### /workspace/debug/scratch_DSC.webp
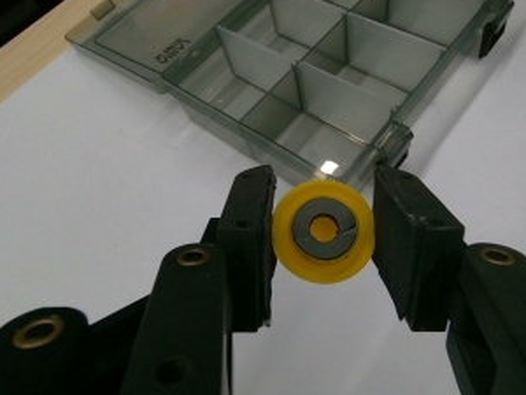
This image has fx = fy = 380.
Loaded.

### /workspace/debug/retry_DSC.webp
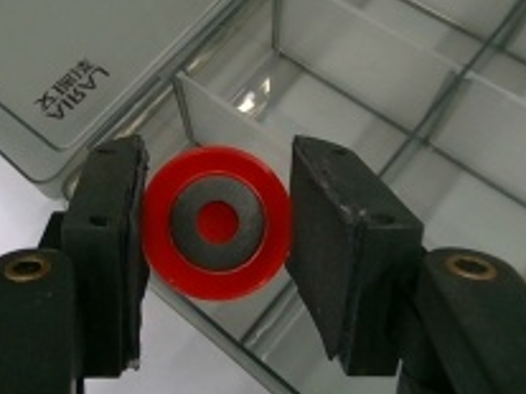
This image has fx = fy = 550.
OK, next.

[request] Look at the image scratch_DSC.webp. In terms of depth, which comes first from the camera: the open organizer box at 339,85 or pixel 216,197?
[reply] open organizer box at 339,85
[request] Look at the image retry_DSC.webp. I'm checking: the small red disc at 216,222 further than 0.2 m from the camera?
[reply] No.
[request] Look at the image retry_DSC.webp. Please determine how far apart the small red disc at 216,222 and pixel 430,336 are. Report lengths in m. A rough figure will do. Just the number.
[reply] 0.04
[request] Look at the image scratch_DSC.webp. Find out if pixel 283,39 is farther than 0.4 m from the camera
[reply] No.
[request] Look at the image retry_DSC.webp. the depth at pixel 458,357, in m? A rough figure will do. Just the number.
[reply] 0.06
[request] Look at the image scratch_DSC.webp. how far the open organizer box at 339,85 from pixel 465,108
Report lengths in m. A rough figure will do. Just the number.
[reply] 0.09
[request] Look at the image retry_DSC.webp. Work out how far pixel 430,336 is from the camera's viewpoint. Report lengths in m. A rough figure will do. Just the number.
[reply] 0.07
